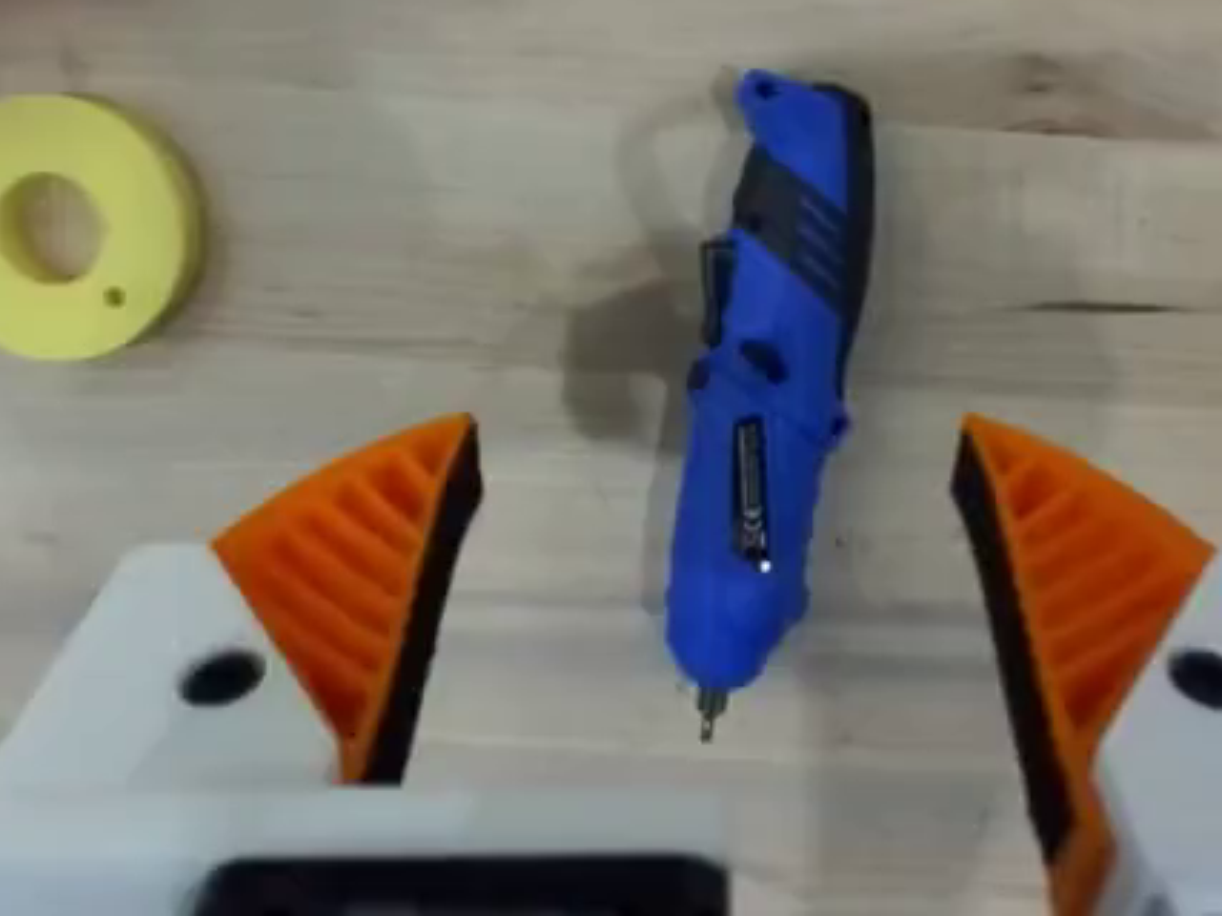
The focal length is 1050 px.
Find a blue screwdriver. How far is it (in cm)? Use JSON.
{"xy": [768, 402], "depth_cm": 33.4}
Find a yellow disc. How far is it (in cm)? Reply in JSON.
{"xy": [55, 221], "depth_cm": 36.1}
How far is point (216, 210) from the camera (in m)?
0.363
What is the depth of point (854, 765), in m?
0.402
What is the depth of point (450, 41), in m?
0.354
